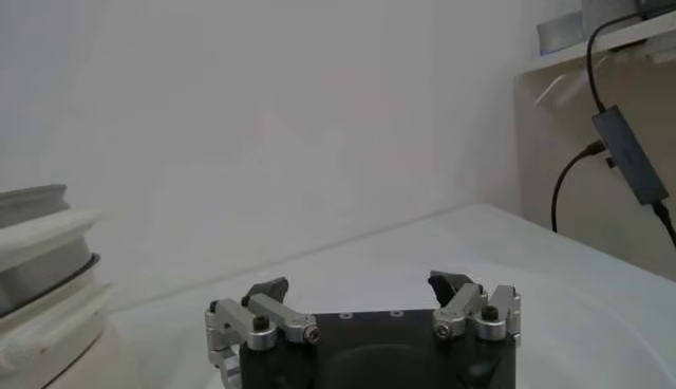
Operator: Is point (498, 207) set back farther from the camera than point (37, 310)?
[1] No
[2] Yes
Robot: [2] Yes
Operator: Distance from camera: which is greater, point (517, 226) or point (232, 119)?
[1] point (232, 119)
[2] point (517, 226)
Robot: [1] point (232, 119)
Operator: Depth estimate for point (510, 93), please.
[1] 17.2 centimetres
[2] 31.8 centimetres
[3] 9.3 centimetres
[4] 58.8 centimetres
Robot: [4] 58.8 centimetres
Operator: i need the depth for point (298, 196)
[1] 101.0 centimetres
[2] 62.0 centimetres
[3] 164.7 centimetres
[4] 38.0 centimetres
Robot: [2] 62.0 centimetres
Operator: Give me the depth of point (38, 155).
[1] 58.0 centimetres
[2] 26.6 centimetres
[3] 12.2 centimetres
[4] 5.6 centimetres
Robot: [1] 58.0 centimetres
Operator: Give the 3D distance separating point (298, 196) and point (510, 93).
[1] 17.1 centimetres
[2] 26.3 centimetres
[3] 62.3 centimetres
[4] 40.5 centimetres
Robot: [4] 40.5 centimetres
